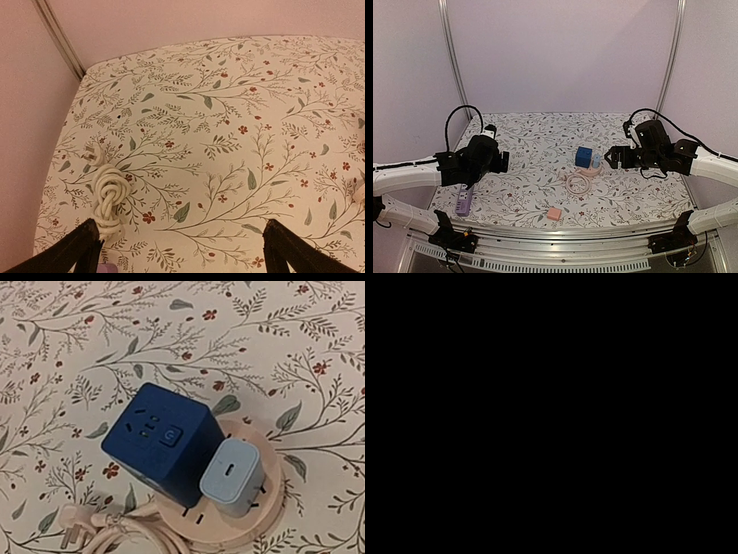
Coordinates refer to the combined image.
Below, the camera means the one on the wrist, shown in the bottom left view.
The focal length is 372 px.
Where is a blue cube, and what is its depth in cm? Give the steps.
Position in the image: (160, 443)
Endpoints: (143, 482), (192, 400)
Apparent size = sqrt((192 - 143)^2 + (482 - 400)^2) = 96 px
Real size ≈ 6.2 cm
Depth = focal length * real size / apparent size = 372 * 6.2 / 96 = 24.0 cm
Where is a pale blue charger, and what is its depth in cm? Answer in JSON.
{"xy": [229, 476], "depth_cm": 23.0}
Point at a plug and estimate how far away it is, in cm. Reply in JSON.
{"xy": [69, 527], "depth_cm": 29.7}
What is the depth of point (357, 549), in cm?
25.5
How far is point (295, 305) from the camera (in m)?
0.36
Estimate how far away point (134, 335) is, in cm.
41.0
